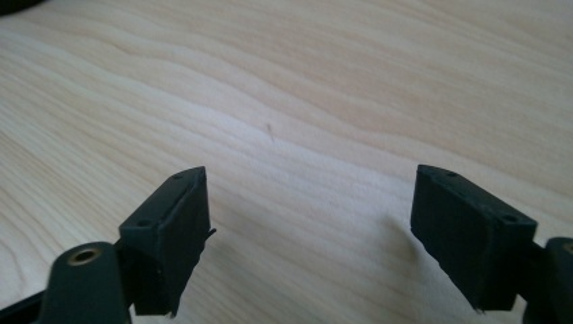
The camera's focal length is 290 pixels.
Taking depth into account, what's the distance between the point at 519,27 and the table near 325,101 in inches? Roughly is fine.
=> 5 inches.
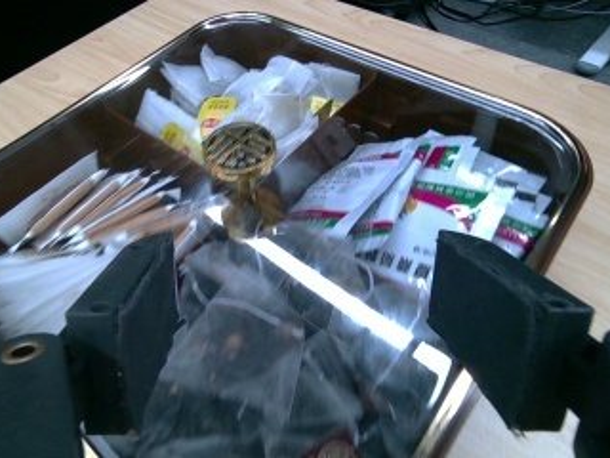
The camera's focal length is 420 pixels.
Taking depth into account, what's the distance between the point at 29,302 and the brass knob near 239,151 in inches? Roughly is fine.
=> 5 inches.
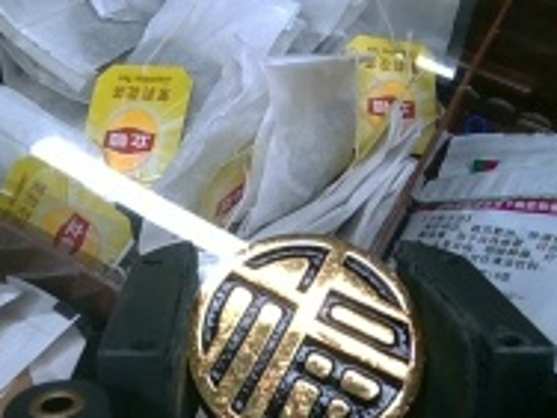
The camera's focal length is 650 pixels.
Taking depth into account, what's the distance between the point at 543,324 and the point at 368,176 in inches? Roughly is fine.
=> 2 inches.
